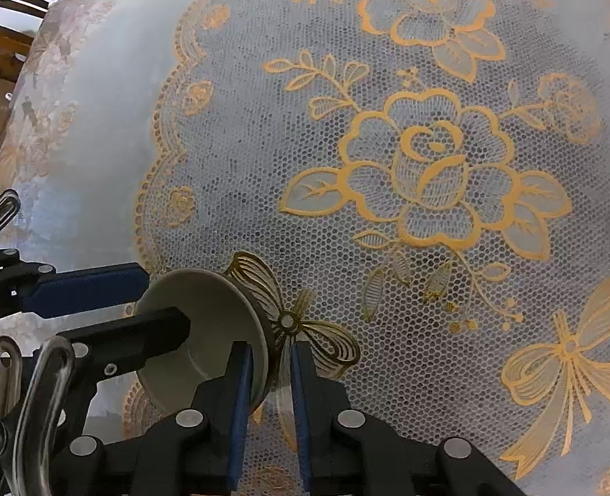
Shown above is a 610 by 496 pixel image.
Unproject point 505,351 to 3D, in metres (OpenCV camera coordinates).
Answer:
(0.078, 0.038, 0.113)

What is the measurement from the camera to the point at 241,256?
0.148 metres

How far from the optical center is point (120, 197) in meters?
0.175

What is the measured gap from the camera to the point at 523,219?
11.6 cm

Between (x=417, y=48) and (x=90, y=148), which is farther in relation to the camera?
(x=90, y=148)

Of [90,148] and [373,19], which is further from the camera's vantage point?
[90,148]

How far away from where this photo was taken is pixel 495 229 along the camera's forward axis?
0.119 m

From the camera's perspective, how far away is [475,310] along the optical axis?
0.389 ft

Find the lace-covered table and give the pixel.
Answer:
(443,167)

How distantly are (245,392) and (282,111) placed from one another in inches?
4.70

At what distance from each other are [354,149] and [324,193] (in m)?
0.023

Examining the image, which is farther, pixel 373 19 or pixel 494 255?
pixel 373 19

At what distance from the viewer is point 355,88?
141 millimetres

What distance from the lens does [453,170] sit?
0.126 metres

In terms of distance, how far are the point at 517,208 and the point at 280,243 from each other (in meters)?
0.099

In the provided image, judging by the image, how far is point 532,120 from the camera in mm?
117

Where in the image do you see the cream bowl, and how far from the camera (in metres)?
(201, 330), 0.131 metres

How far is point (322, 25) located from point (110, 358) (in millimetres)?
174

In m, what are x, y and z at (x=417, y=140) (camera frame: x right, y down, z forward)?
(0.046, -0.044, 0.131)
